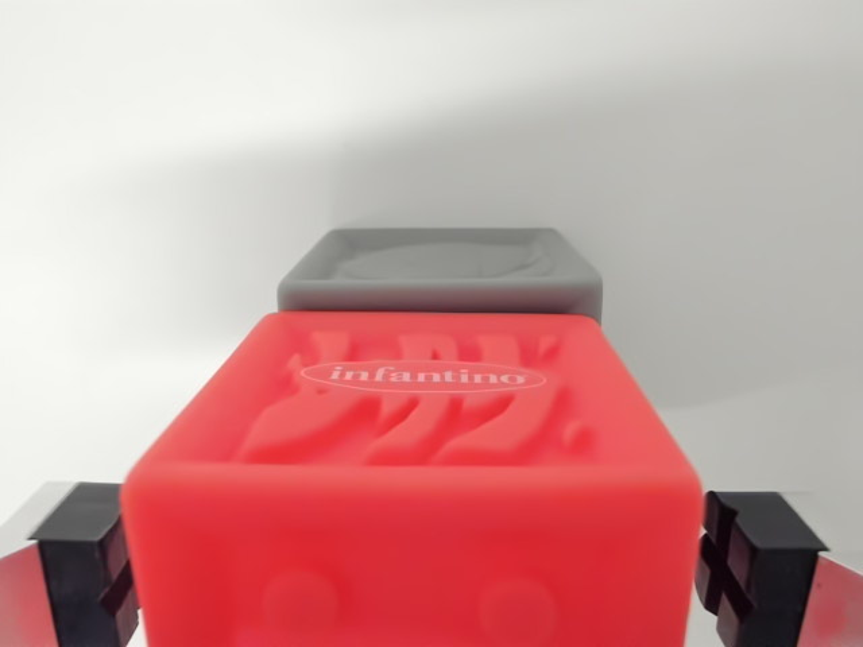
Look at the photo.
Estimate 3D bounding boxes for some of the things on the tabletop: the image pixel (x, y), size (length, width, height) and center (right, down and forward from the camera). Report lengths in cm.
1. gray rubber block: [391, 268], [5.6, 0.7, 5.2], [0.4, -1.3, 13.7] cm

